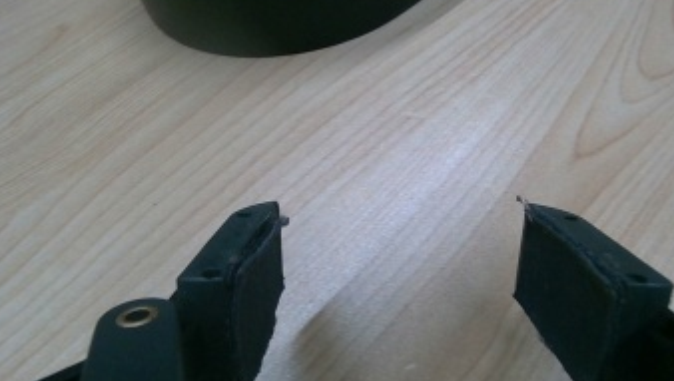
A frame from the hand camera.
Along the camera's depth axis, how much farther is point <292, 196> than point <619, 300>? Measure in centimetres. -> ~8 cm.
Compute the depth of point <477, 114> in camera coordinates. Measure in centimetres. -> ~15 cm.
Depth estimate for point <42, 170>, please. Measure in centimetres. -> ~16 cm.
Depth to point <527, 246>, please. Measure in centimetres. -> ~9 cm.
how far is point <42, 170> from point <477, 114> in real life
Measure in centimetres. -> ~16 cm.
depth of point <82, 236>
Measure in centimetres. -> ~14 cm.
